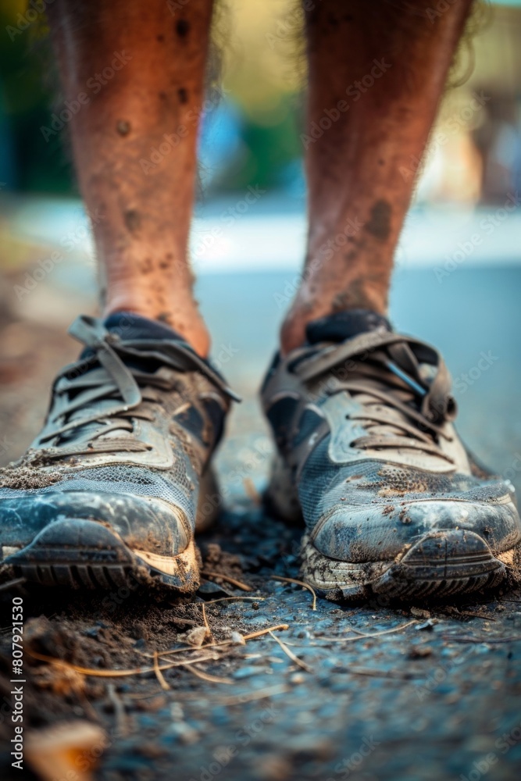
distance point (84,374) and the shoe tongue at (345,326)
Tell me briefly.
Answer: Around 174 mm.
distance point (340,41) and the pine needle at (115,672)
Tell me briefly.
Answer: Around 466 mm.
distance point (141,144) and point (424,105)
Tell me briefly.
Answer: Around 195 mm.
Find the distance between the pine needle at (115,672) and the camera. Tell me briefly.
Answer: Maybe 609 mm.
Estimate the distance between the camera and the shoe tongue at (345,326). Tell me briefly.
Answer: The depth is 813 mm.
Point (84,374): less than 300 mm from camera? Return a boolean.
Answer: False
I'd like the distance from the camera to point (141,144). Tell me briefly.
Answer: The depth is 822 mm.
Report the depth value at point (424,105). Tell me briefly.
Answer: Approximately 839 mm.
